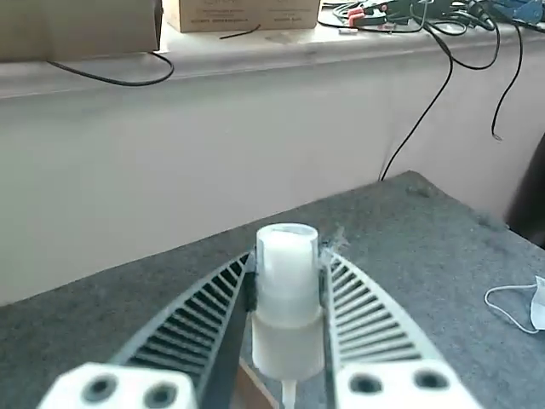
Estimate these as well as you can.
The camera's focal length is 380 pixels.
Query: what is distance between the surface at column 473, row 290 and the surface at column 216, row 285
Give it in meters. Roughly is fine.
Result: 0.48 m
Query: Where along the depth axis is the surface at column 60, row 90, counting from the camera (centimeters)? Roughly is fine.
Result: 33 cm
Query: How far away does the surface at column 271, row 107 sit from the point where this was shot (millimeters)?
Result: 496 mm
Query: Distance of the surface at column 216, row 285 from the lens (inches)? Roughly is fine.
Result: 5 in
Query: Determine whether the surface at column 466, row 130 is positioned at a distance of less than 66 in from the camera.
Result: yes
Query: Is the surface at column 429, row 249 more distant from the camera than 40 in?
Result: no
